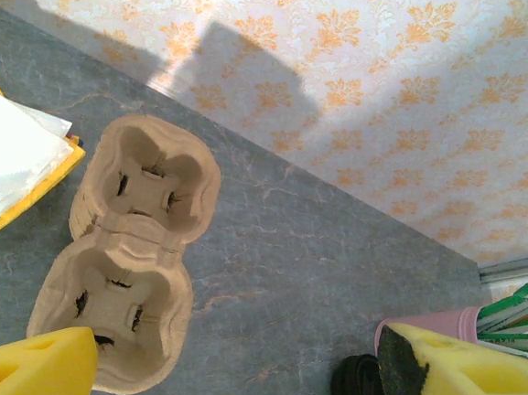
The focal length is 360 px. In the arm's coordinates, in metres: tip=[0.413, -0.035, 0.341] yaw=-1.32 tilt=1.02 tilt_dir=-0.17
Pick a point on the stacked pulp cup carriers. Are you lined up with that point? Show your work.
Stacked pulp cup carriers: pixel (139, 264)
Spot straight below the gripper: (53, 369)
Gap right in the image ≈ 0.029 m
Gap up in the image ≈ 0.072 m
Image right, in the arm's axes = (cos(yaw), sin(yaw)) = (cos(-1.32), sin(-1.32)) = (0.248, -0.969)
Image up, in the arm's axes = (-sin(yaw), cos(yaw)) = (0.969, 0.248)
Move = gap right * image right + gap up * image up = 0.029 * (0.248, -0.969) + 0.072 * (0.969, 0.248) = (0.077, -0.010) m
Goal = tip + move = (0.413, -0.035) + (0.077, -0.010) = (0.490, -0.045) m
Length of the move = sqrt(0.077^2 + (-0.010)^2) = 0.078 m
Lined up (within 0.02 m)? 0.078 >= 0.02, so no
